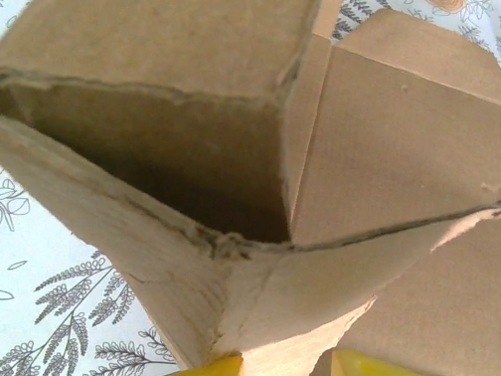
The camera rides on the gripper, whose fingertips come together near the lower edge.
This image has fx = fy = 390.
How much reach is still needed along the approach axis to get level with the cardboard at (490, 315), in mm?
approx. 93 mm
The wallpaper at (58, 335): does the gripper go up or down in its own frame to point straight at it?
down
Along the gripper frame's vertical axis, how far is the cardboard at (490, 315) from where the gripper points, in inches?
2.3 in down
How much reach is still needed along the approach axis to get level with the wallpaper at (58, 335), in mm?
approx. 53 mm
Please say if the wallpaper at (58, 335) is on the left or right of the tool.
left
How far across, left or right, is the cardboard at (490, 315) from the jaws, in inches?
4.3 in to the right
